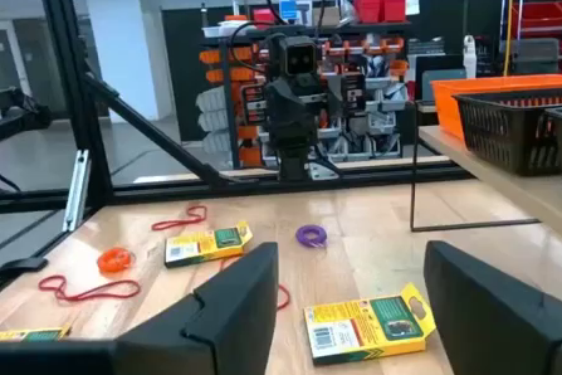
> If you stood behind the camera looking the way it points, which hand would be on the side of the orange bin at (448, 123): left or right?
right
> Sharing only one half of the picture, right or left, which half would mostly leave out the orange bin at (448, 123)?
left
